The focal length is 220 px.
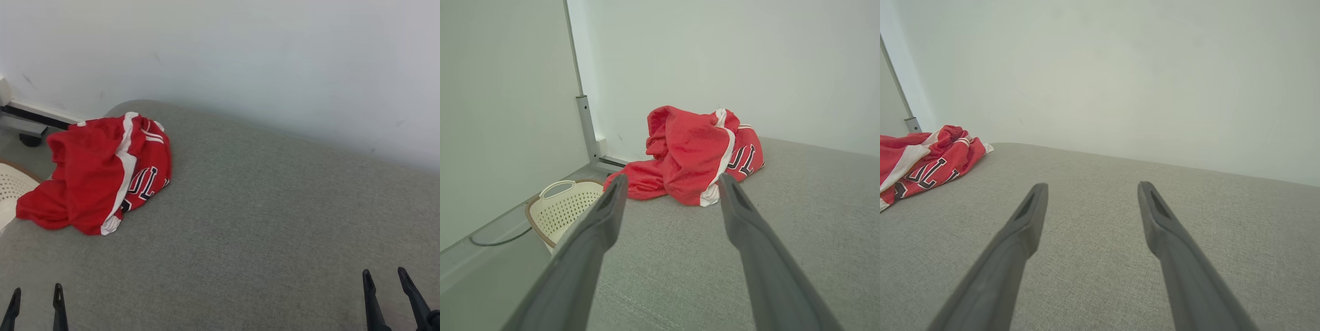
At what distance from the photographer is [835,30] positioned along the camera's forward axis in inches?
20.50

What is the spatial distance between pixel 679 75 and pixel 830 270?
0.708 m

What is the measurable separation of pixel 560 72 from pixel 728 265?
34.14 inches

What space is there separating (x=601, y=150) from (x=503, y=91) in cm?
44.9

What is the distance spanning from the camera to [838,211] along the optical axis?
273 millimetres

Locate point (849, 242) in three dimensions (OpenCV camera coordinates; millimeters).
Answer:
(220, 89, 233)

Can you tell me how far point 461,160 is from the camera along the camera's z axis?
24.44 inches

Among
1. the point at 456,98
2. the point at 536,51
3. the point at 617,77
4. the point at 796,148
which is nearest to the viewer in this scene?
the point at 796,148

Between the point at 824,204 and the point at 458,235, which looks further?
the point at 458,235

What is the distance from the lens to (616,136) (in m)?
1.028

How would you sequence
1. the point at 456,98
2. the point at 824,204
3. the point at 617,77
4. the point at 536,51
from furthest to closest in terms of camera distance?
1. the point at 617,77
2. the point at 536,51
3. the point at 456,98
4. the point at 824,204

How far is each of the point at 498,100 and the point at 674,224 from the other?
0.690 m

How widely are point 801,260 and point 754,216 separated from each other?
21.1 cm

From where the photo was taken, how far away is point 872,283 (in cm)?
19.5

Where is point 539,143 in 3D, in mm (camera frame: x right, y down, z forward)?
(-437, -76, 808)

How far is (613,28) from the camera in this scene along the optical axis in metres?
0.828

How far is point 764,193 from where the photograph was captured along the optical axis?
323 mm

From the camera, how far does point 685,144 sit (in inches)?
12.96

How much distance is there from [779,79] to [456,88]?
0.887 metres

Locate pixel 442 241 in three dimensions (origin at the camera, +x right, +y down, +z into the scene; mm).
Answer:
(-623, 215, 611)

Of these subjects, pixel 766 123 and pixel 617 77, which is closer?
pixel 766 123

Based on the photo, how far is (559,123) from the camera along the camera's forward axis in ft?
2.840

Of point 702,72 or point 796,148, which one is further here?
point 702,72
